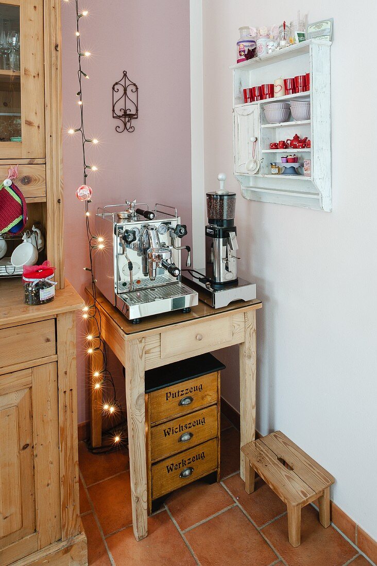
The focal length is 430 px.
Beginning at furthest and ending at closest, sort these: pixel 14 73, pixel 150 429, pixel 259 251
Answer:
pixel 259 251 → pixel 150 429 → pixel 14 73

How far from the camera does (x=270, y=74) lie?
5.94ft

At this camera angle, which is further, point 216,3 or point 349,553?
point 216,3

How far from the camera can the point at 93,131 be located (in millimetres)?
2053

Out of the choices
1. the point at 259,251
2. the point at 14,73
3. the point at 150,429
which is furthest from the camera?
the point at 259,251

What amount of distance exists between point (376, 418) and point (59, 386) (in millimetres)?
1138

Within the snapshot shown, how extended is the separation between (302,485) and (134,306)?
0.98m

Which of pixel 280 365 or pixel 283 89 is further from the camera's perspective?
pixel 280 365

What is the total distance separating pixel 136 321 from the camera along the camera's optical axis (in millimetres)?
1623

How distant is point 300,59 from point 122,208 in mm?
1036

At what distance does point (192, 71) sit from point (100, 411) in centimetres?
186

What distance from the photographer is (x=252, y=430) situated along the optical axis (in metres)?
1.98

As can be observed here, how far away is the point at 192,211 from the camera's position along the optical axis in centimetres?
242

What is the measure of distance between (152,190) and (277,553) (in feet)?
5.68

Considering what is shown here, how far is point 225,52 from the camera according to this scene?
2.11 meters

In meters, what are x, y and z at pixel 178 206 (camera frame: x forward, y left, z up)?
(2.36, 0.05, 0.43)

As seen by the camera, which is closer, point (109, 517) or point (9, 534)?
point (9, 534)

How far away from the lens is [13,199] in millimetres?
1424

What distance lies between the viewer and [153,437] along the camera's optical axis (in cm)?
176

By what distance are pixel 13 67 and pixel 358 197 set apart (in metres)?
1.25

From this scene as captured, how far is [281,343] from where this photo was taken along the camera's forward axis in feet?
6.51

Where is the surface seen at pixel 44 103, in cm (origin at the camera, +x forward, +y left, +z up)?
(145, 49, 61)

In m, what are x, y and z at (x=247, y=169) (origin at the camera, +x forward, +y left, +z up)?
(1.88, -0.26, 0.50)
